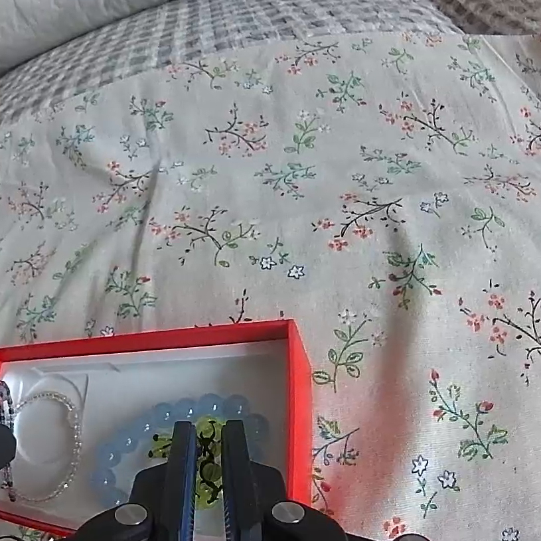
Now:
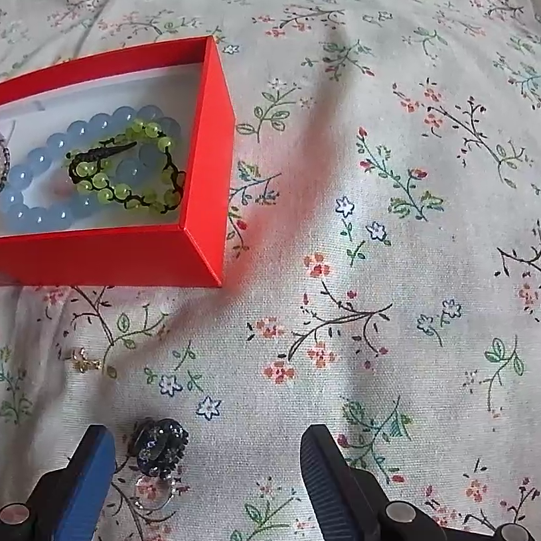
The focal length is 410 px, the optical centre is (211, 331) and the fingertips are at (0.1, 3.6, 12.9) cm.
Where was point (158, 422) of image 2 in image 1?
out of view
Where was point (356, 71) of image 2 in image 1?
[423, 293]
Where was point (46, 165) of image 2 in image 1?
[134, 446]
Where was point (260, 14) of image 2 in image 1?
[319, 217]
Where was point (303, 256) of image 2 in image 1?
[382, 522]
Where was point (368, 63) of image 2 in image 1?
[433, 278]
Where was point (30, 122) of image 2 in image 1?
[106, 382]
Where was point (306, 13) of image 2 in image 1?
[364, 210]
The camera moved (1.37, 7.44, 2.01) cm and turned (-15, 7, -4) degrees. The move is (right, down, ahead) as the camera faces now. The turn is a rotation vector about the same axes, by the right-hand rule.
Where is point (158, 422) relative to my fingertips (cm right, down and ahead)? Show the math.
In image 1: out of view, so can't triangulate
Depth ≈ 15.2 cm
Right of the camera = (x − centre x) × depth / focal length = (158 − 211) × 15.2 / 410 = -2.0 cm
Down from the camera = (y − centre y) × depth / focal length = (422 − 331) × 15.2 / 410 = 3.4 cm
Offset = (right, down, depth) − fingertips = (-2.0, 3.4, 15.2) − (0.1, 3.6, 12.9) = (-2.1, -0.2, 2.3) cm
Would closing now pinch that exact spot? no
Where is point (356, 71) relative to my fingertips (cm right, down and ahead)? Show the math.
In image 1: (423, 293)
Lens distortion: too large to triangulate
Depth ≈ 17.6 cm
Right of the camera ≈ 7.7 cm
Down from the camera ≈ -13.8 cm
Offset = (right, down, depth) − fingertips = (7.7, -13.8, 17.6) − (0.1, 3.6, 12.9) = (7.6, -17.4, 4.7) cm
Would closing now pinch that exact spot? no
